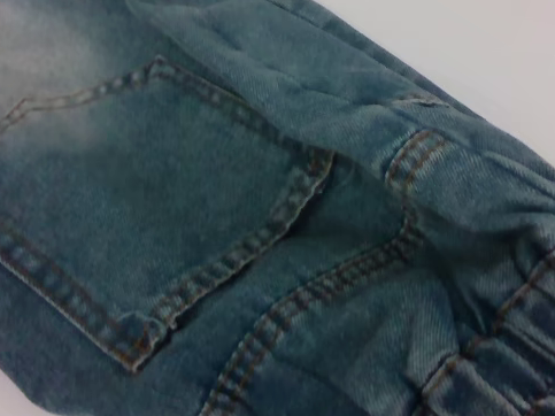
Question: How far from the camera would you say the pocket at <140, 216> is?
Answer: 27.8cm.

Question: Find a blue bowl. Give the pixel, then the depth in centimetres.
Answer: I can't tell, because I don't see any blue bowl.

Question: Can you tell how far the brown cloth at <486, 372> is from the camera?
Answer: There isn't a brown cloth in this view.

